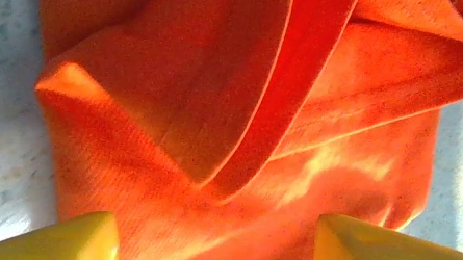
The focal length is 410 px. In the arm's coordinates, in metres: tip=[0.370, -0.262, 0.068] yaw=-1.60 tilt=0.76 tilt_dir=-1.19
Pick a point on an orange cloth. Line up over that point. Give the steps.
Orange cloth: at (248, 86)
Where the gripper would land: (146, 190)
Gap right in the picture ≈ 0.012 m
Gap up in the picture ≈ 0.033 m
Picture right, in the arm's axes = (cos(yaw), sin(yaw)) = (cos(-1.60), sin(-1.60)) = (-0.029, -1.000)
Picture up, in the arm's axes = (-sin(yaw), cos(yaw)) = (1.000, -0.029)
Move = gap right · picture right + gap up · picture up = 0.012 · (-0.029, -1.000) + 0.033 · (1.000, -0.029) = (0.033, -0.013) m
Goal = tip + move = (0.370, -0.262) + (0.033, -0.013) = (0.403, -0.275) m
Distance to move = √(0.033² + (-0.013)²) = 0.035 m
Lined up before the move (within 0.02 m)? 0.035 ≥ 0.02, so no
